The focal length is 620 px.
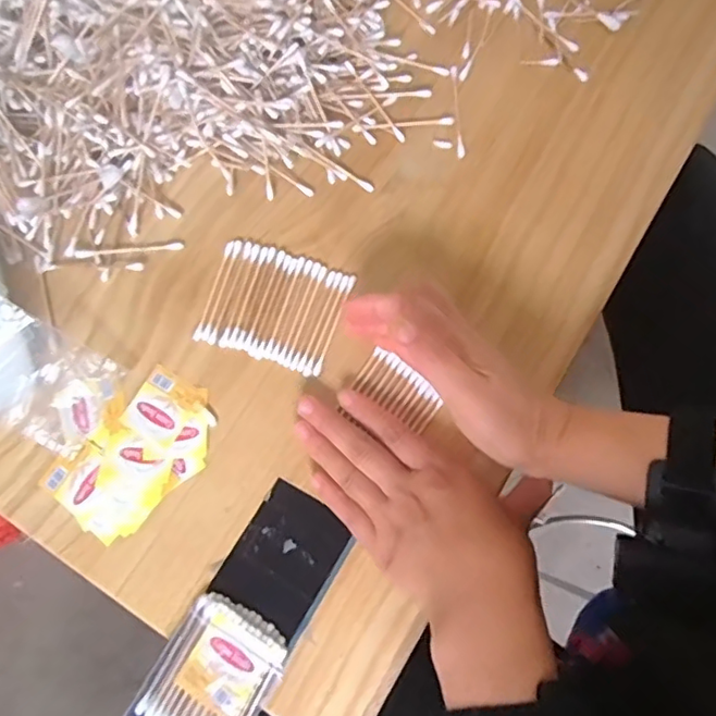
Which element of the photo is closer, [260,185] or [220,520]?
[220,520]

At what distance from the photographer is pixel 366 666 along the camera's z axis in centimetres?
35.6

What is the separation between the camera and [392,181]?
0.43 m

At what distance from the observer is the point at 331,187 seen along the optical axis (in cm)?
42.8

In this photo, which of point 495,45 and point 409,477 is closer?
point 409,477

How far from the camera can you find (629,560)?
1.052 ft

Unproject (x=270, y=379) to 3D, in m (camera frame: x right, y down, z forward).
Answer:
(-0.056, 0.013, 0.398)

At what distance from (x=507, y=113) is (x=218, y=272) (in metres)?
0.23

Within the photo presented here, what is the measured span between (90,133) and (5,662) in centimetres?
82.6

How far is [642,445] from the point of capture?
0.976 feet

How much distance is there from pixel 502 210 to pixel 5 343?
1.080 ft

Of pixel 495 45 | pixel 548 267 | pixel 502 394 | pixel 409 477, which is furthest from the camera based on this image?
pixel 495 45

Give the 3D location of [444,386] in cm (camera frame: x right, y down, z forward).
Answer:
(4.3, 1.4, 30.9)

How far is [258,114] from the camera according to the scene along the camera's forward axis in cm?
40.9

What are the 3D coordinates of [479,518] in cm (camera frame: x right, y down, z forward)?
(6.4, 8.4, 32.8)

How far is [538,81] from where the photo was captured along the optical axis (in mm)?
446

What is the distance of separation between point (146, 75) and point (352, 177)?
149 millimetres

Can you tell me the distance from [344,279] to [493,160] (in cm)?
13.4

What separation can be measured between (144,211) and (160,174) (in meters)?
0.03

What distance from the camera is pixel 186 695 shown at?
348mm

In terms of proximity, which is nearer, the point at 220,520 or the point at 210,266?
the point at 220,520

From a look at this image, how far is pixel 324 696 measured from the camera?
1.158 ft

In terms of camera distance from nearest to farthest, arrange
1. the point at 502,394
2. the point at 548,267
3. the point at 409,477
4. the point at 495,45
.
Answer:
the point at 502,394 → the point at 409,477 → the point at 548,267 → the point at 495,45
